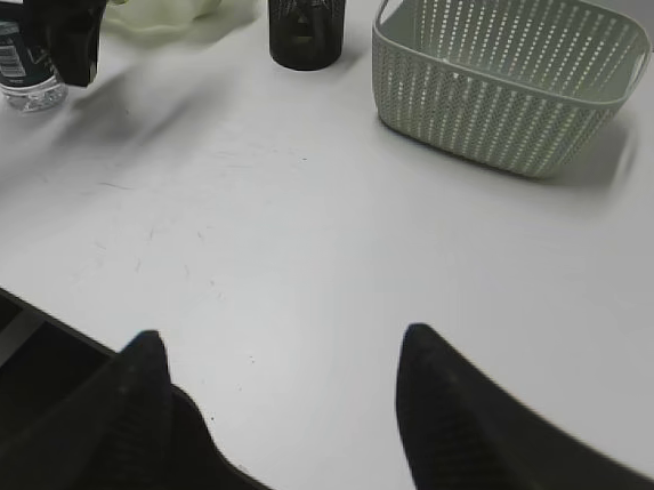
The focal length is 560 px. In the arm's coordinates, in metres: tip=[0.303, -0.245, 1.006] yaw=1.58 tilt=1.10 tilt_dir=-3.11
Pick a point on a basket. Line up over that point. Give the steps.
Basket: pixel (506, 86)
Going straight down, the gripper lands: below the picture
Gap right in the picture ≈ 0.161 m
Gap up in the picture ≈ 0.293 m
Picture right, in the arm's axes = (cos(yaw), sin(yaw)) = (cos(1.58), sin(1.58)) = (-0.009, 1.000)
Picture up, in the arm's axes = (-sin(yaw), cos(yaw)) = (-1.000, -0.009)
Move = gap right × picture right + gap up × picture up = 0.161 × (-0.009, 1.000) + 0.293 × (-1.000, -0.009) = (-0.294, 0.158) m
New position = tip + move = (0.303, -0.245) + (-0.294, 0.158) = (0.009, -0.087) m
Distance to move = √((-0.294)² + 0.158²) = 0.334 m
Lined up before the move (within 0.02 m)? 0.334 ≥ 0.02, so no
